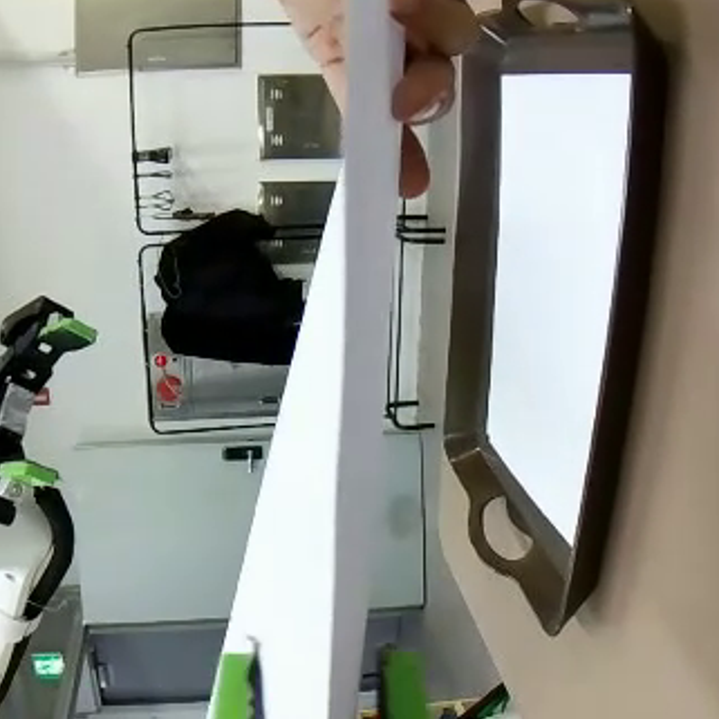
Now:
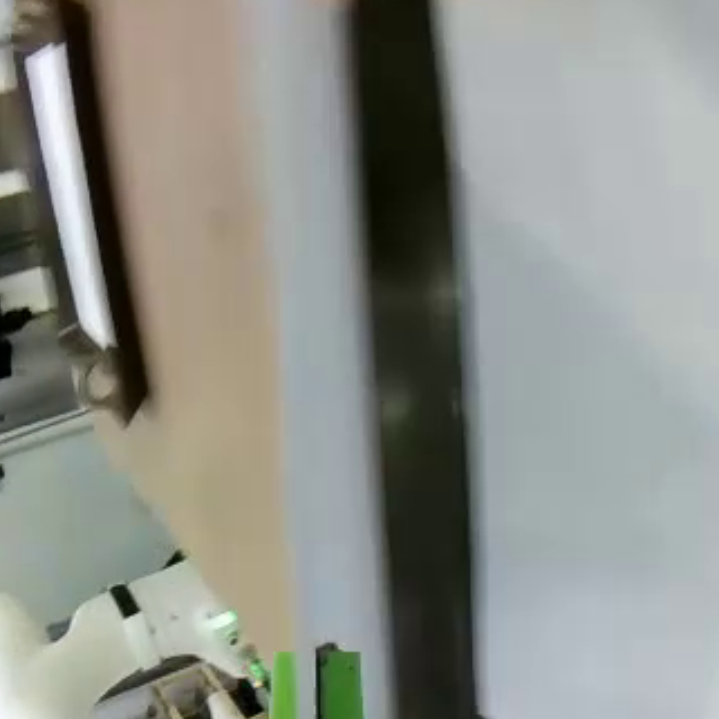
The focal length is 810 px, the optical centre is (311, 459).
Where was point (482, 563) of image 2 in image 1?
out of view
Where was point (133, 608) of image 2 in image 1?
out of view
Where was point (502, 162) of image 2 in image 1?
out of view
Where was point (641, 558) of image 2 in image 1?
out of view
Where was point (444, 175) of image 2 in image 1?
out of view
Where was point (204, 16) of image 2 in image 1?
out of view
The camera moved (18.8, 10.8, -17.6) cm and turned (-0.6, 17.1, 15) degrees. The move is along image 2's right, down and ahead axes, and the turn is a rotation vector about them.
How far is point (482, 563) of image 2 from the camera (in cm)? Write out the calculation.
In image 1: out of view, so can't triangulate
Estimated depth ≈ 29.1 cm
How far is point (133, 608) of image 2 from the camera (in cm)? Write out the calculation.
In image 1: out of view, so can't triangulate
Estimated depth ≈ 98.4 cm
